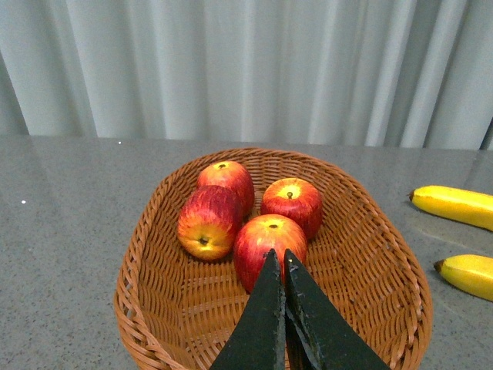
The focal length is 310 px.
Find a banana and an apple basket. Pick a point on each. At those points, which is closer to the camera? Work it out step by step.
Banana: pixel (470, 207), depth ≈ 39.5 cm
Apple basket: pixel (180, 304), depth ≈ 27.3 cm
Comparison: 27.3 < 39.5
Answer: apple basket
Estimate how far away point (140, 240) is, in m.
0.267
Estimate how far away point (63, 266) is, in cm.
33.1
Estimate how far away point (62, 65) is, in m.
0.624
